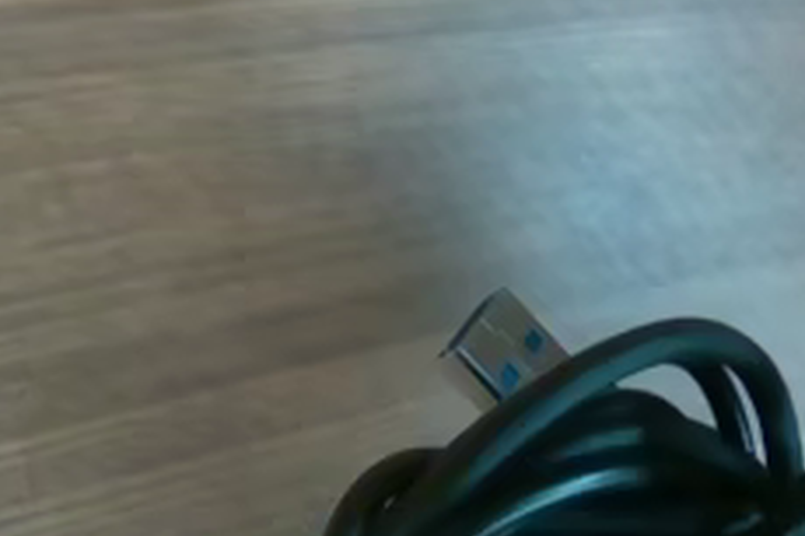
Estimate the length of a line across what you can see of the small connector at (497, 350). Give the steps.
True size ≈ 1.1 cm
Edge pixels: (455, 384), (538, 319)
Size in the image = √((538 − 455)² + (384 − 319)²) = 105 px
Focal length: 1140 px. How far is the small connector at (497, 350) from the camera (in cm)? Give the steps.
Depth = focal length × true size ÷ size in the image = 1140 × 1.1 ÷ 105 = 11.9 cm
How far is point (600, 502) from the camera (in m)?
0.120
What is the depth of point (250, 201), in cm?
22.8
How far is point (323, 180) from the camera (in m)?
0.234
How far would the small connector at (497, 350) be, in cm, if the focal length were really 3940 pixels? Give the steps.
Depth = focal length × true size ÷ size in the image = 3940 × 1.1 ÷ 105 = 41.3 cm
